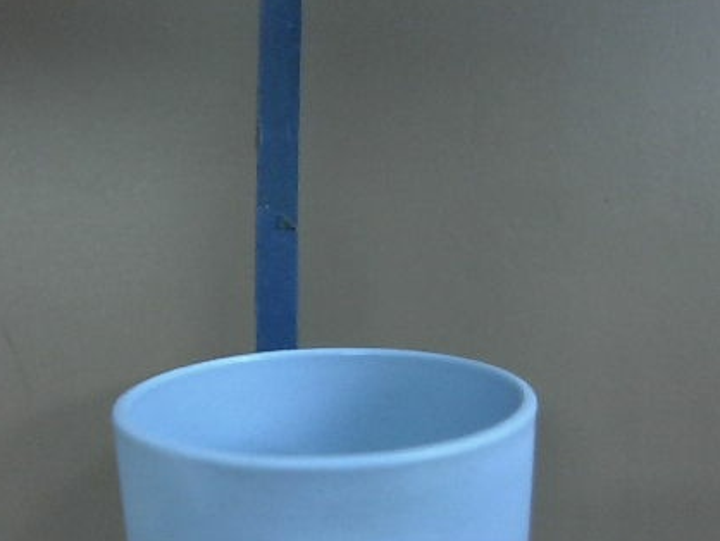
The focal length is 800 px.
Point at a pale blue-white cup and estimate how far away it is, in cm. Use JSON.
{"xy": [329, 498], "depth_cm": 12.9}
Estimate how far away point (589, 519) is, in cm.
20.3
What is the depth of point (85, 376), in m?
0.19
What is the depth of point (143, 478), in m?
0.14
